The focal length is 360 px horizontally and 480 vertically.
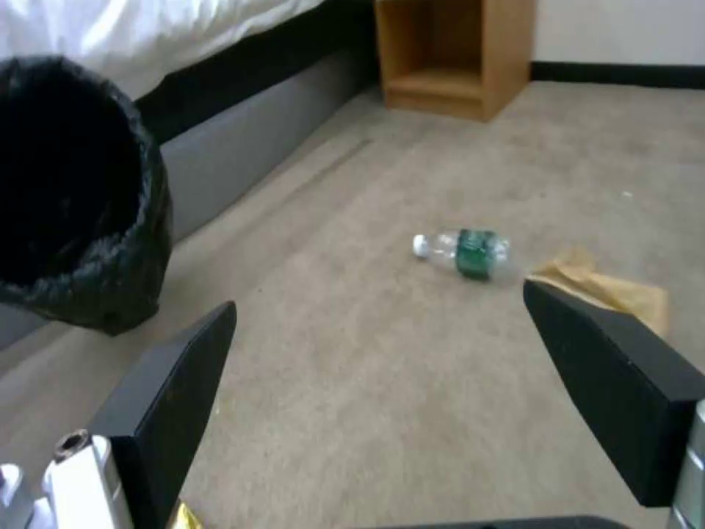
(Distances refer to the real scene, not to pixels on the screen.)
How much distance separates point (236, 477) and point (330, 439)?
0.131 m

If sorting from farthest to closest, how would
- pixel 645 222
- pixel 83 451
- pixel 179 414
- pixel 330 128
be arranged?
1. pixel 330 128
2. pixel 645 222
3. pixel 179 414
4. pixel 83 451

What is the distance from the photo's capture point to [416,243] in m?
0.701

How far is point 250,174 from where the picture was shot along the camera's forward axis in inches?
42.34

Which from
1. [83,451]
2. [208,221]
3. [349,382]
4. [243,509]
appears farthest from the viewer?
[208,221]

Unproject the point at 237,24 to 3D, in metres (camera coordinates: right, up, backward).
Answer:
(-0.286, 0.444, -0.901)

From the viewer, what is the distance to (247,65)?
99.6 centimetres

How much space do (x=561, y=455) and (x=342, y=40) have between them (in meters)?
1.145

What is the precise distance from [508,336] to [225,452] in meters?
0.440

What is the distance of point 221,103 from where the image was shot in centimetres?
97.4

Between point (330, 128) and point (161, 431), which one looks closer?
point (161, 431)

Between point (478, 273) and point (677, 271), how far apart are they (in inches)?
12.11

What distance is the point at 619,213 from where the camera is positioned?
0.695m

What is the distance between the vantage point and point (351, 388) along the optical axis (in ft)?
1.800

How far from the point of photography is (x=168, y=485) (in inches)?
3.30

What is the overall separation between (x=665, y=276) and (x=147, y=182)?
79.9 cm

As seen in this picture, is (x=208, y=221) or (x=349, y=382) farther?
(x=208, y=221)

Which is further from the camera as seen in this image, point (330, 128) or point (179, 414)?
point (330, 128)

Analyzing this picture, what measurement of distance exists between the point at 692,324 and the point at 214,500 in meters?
0.685

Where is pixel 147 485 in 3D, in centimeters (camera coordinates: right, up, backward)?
(-4.3, -3.6, -7.6)

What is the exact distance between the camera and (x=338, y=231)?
2.774ft

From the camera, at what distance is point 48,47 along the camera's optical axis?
2.155ft

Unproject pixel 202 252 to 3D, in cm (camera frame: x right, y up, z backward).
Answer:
(-37.1, 1.5, -89.6)
